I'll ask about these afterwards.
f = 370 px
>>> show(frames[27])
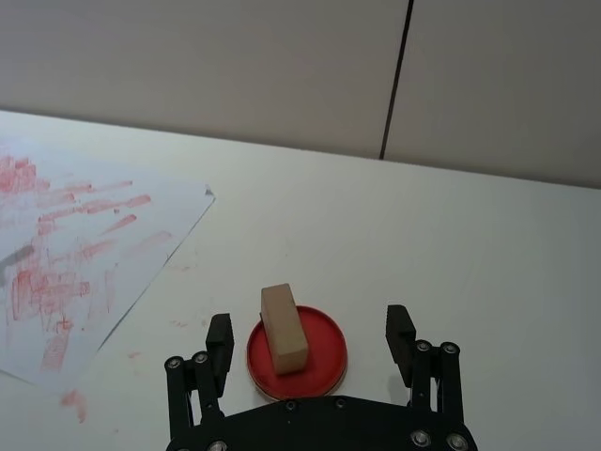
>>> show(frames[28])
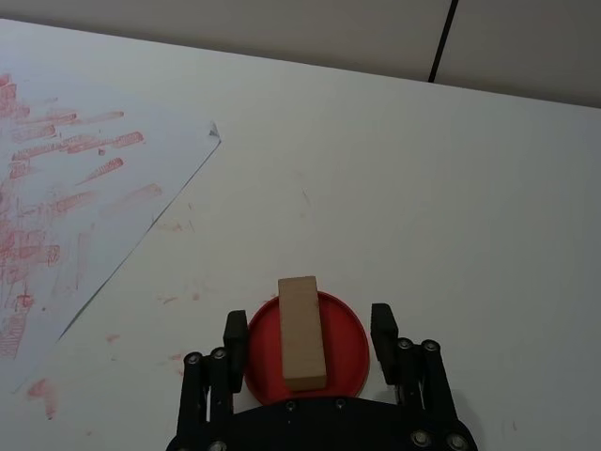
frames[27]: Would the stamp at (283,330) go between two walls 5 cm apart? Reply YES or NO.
YES.

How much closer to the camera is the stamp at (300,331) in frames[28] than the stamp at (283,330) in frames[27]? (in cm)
4 cm.

